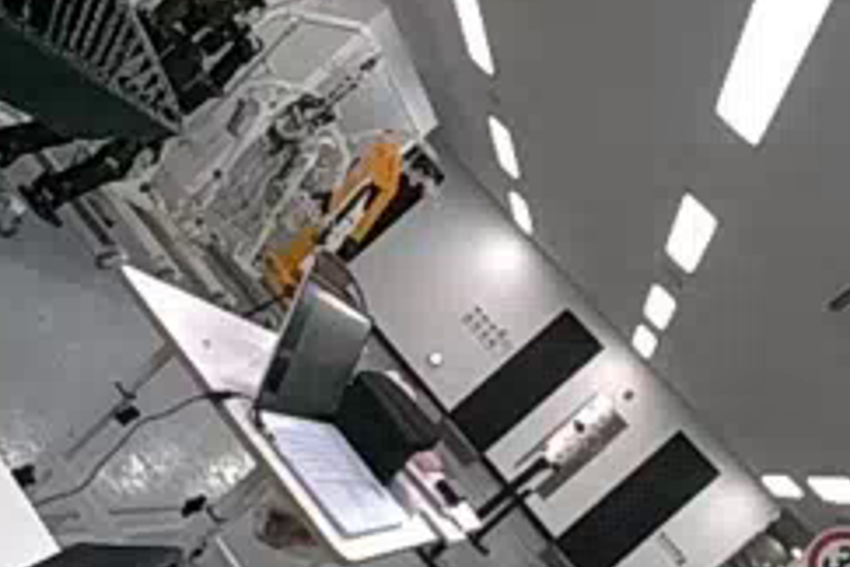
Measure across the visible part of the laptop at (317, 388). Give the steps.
True size ≈ 38.1 cm
Opposite edges: (298, 288), (346, 532)
Size in pixels = sqrt((346 - 298)^2 + (532 - 288)^2) = 249 px
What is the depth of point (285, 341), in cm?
117.2
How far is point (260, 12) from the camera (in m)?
3.605
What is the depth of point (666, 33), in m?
3.658
